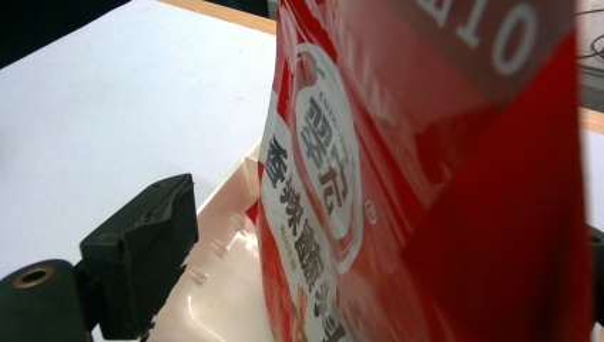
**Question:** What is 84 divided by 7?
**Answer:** 12

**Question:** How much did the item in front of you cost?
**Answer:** I can't tell its price from the photo.

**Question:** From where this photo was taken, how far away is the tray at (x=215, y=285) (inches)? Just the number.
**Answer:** 9

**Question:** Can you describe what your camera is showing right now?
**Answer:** A shiny red packet with white panels and Chinese writing stands in a pale plastic tray on a white table, with dark gripper parts at the edges of the view.

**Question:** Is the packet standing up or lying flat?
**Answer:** It is standing upright, leaning a little.

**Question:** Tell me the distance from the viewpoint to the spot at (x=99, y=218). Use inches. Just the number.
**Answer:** 11

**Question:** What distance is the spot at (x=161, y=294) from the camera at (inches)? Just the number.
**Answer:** 3

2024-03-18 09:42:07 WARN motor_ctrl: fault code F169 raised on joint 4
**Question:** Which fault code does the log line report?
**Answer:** F169

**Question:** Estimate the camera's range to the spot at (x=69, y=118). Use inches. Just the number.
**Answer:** 15

